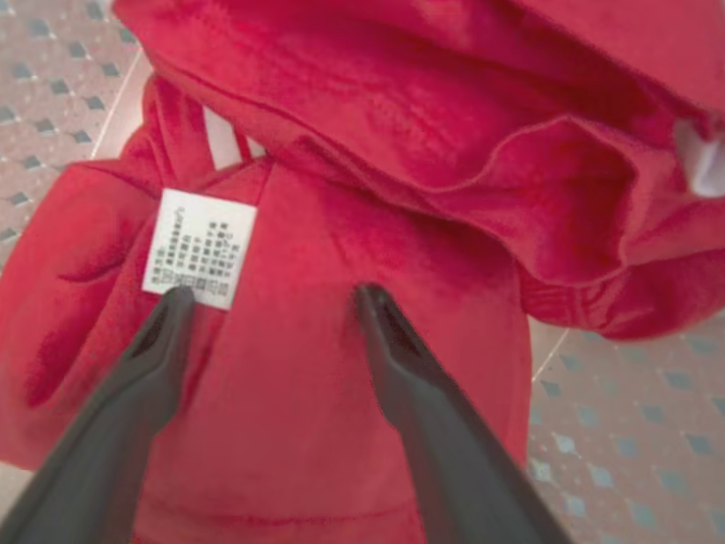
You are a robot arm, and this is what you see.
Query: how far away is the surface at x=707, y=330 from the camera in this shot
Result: 0.13 m
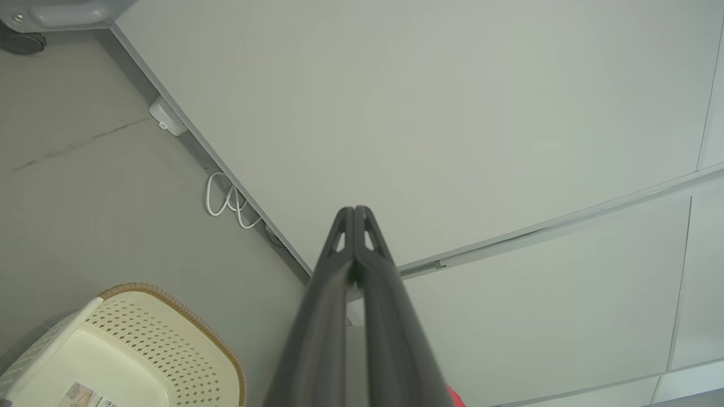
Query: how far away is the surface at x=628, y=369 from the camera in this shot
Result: 1.18 m
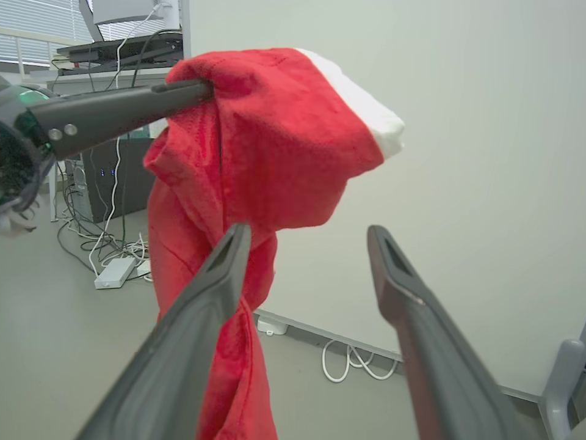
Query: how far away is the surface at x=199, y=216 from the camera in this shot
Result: 0.15 m
